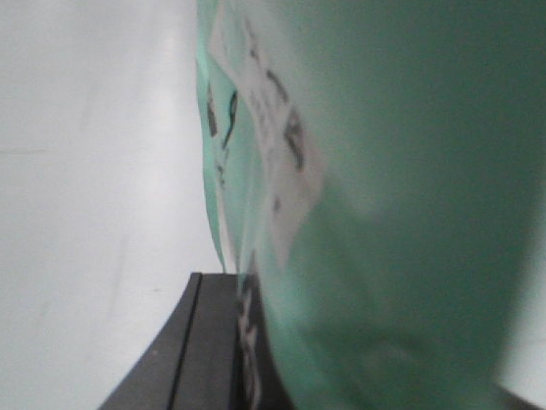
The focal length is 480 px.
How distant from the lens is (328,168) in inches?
2.94

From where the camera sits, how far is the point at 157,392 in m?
0.076

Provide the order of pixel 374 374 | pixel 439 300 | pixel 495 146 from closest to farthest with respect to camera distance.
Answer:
pixel 374 374 → pixel 439 300 → pixel 495 146

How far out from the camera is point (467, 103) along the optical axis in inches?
3.92

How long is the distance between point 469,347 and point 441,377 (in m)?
0.050

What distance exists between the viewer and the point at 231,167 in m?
0.116

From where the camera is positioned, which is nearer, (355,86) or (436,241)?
(436,241)

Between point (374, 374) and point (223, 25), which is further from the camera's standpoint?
point (223, 25)

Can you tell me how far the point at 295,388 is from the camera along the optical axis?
0.074 metres

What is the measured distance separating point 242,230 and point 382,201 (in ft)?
0.132

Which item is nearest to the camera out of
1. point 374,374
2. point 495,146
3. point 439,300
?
point 374,374

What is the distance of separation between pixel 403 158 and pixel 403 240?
0.018 meters

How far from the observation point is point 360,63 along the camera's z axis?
108mm

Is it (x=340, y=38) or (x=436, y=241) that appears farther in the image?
(x=340, y=38)

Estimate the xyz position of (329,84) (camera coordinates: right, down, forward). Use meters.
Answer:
(0.012, -0.025, 0.098)

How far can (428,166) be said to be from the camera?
97 millimetres

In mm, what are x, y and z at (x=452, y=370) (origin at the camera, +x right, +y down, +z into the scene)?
(31, 28, 85)

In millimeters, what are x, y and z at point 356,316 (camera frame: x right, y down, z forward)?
(12, 16, 71)

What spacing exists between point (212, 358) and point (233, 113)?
0.054 meters

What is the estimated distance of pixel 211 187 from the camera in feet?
3.567

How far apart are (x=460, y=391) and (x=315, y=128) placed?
5.0cm

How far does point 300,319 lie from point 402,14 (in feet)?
0.215

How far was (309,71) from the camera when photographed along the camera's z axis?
0.309 feet
